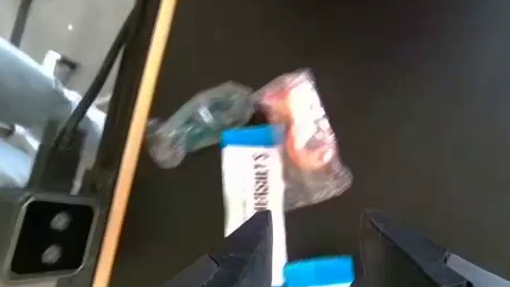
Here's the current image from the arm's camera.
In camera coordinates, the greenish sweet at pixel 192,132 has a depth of 19.0 centimeters.
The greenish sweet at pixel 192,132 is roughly 2.8 centimeters across.
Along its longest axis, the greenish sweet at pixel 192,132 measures 6.8 centimeters.
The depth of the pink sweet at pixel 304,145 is 17.6 centimeters.
